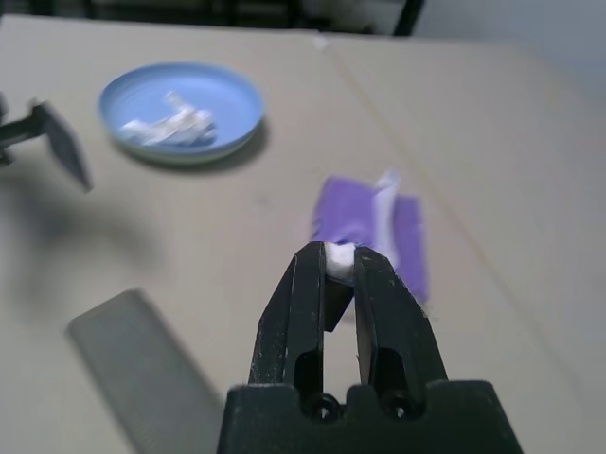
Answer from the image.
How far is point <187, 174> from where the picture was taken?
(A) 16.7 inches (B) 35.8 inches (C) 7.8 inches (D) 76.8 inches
A
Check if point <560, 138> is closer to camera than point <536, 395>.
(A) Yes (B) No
B
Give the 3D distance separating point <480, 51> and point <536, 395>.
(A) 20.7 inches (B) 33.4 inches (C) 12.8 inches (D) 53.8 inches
B
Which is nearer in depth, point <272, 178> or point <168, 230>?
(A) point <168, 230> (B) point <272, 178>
A
